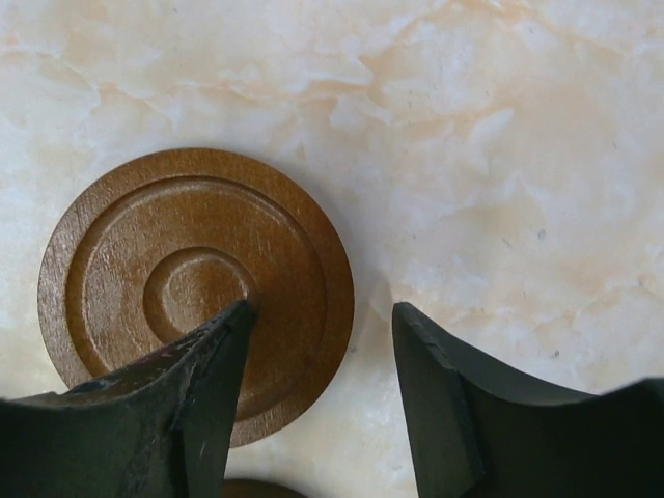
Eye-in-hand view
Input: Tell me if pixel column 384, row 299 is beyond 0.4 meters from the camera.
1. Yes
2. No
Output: 2
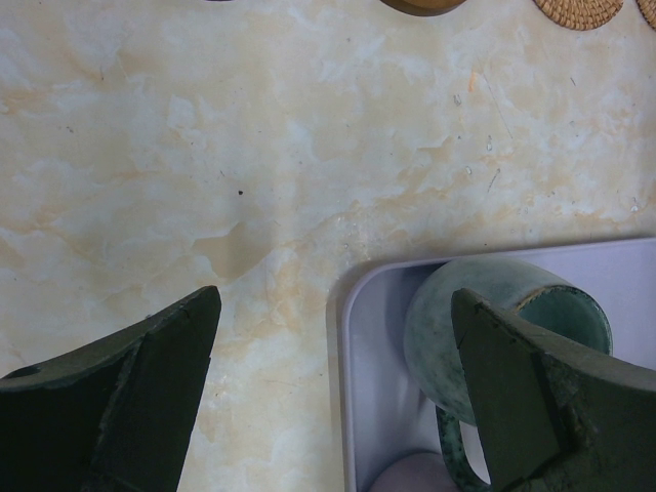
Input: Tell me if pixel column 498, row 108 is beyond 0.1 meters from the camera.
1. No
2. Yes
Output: 2
